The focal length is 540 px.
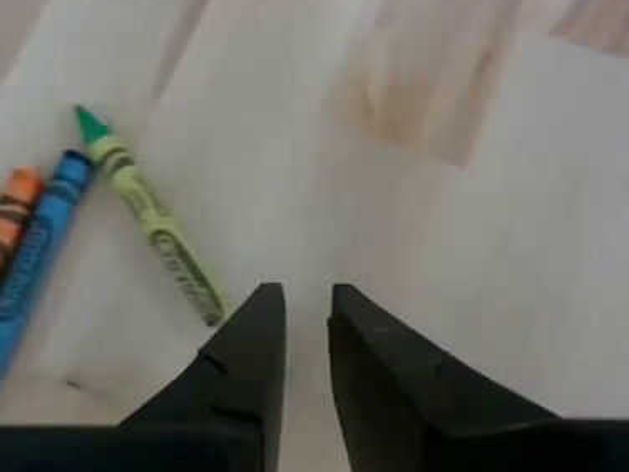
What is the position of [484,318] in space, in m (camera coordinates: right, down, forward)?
(0.042, 0.021, 0.143)

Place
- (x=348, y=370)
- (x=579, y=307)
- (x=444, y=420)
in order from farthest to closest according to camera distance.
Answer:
1. (x=579, y=307)
2. (x=348, y=370)
3. (x=444, y=420)

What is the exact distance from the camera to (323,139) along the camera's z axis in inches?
5.96

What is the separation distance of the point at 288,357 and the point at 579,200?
87 mm

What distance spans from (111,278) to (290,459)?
6.5cm

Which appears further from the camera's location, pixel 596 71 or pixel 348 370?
pixel 596 71

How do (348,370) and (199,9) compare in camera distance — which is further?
(199,9)

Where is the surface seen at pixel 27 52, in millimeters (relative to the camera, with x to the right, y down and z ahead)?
(-85, -54, 153)

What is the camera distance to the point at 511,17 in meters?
0.16

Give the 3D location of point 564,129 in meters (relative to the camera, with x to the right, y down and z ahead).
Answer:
(0.068, -0.029, 0.155)

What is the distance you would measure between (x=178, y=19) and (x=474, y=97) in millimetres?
89

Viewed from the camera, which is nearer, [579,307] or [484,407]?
[484,407]

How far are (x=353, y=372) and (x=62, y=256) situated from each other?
0.301 feet

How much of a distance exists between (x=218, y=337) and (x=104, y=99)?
0.328ft

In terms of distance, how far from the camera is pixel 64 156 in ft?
0.46

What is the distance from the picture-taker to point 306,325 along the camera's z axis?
0.461 feet

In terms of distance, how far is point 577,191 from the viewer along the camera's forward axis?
5.97 inches

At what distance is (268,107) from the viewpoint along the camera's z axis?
15.2 cm

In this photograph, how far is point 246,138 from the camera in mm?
150

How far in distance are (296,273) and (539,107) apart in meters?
0.08

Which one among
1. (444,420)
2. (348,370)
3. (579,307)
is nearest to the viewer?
(444,420)

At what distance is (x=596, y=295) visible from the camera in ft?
0.48

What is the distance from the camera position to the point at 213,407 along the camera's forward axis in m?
0.06
